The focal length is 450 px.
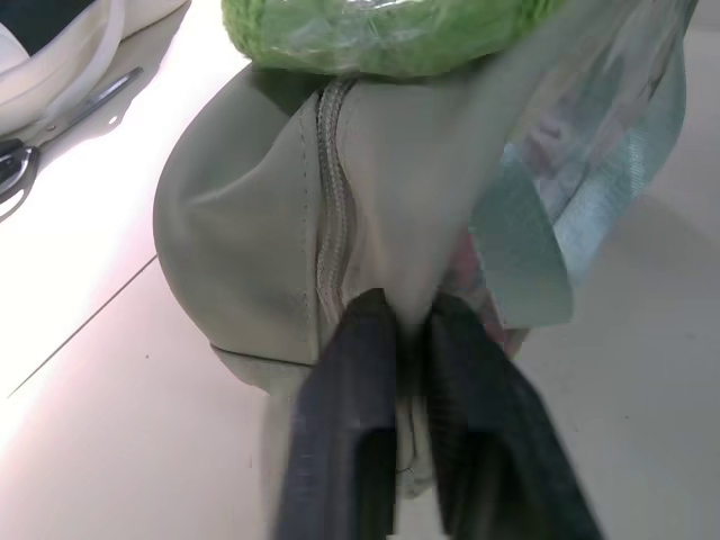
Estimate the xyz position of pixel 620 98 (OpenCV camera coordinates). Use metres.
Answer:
(0.101, -0.068, 0.171)

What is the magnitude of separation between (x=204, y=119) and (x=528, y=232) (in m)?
0.09

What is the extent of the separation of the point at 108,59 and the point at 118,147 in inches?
3.75

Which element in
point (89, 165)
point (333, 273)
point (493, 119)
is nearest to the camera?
point (493, 119)

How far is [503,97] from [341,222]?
4.4 centimetres

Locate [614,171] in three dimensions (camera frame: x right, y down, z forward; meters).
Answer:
(0.108, -0.043, 0.187)

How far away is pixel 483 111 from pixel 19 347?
0.28 meters

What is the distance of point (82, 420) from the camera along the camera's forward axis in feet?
0.71

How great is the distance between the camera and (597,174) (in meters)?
0.19

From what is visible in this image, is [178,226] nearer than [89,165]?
Yes

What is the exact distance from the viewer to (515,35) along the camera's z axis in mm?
86

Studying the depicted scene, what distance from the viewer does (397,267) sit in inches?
3.57

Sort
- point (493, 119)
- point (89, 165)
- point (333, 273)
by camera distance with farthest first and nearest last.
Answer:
1. point (89, 165)
2. point (333, 273)
3. point (493, 119)

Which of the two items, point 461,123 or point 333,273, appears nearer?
point 461,123

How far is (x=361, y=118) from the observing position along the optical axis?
96 mm

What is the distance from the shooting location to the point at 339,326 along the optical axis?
8.2 cm

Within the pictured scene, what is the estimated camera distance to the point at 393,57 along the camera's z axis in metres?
0.09

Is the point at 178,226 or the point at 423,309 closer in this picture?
the point at 423,309

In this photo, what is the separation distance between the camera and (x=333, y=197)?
0.10m

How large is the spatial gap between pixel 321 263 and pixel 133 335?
0.576ft

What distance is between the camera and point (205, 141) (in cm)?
11.7

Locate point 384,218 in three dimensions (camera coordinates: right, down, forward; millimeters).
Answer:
(5, -11, 91)

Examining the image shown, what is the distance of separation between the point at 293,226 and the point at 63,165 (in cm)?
30.0
